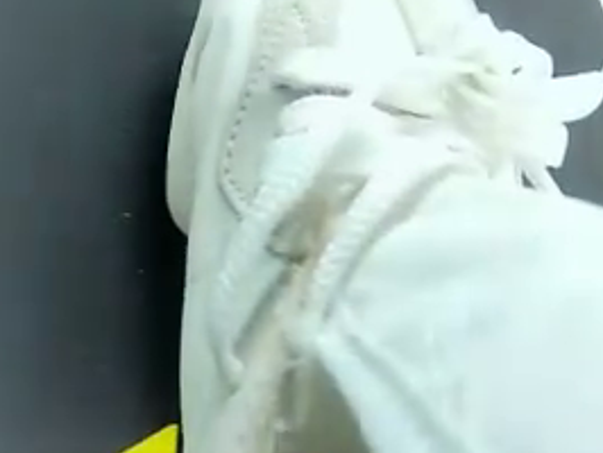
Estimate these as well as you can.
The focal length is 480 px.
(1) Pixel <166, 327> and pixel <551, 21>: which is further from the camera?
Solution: Pixel <551, 21>
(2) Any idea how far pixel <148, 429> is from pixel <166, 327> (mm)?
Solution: 37 mm
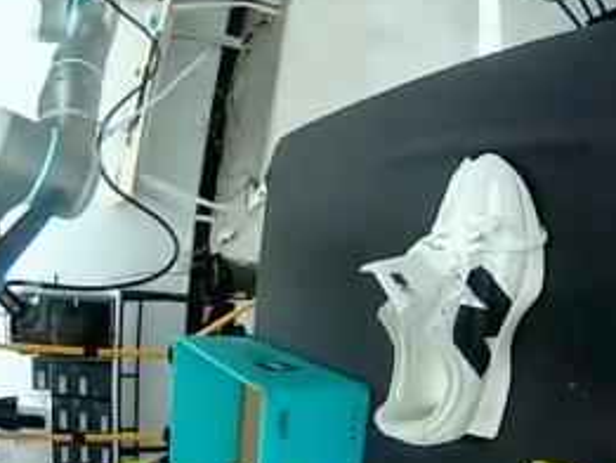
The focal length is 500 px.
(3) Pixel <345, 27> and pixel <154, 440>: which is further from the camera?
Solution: Pixel <154, 440>
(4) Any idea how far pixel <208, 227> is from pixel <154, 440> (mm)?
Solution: 1538 mm
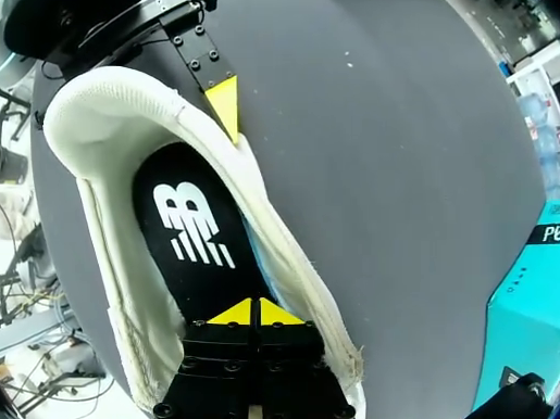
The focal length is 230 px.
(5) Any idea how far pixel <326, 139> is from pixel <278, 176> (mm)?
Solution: 46 mm
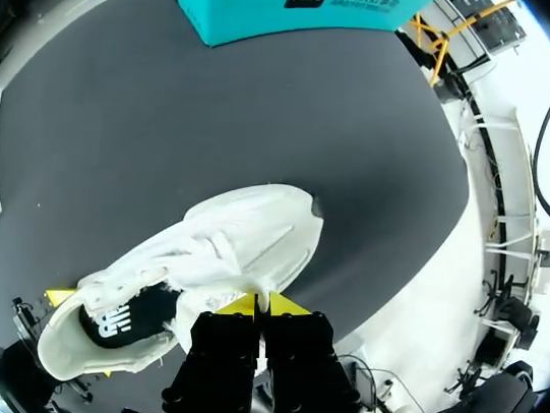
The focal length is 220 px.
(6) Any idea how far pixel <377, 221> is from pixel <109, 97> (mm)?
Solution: 367 mm
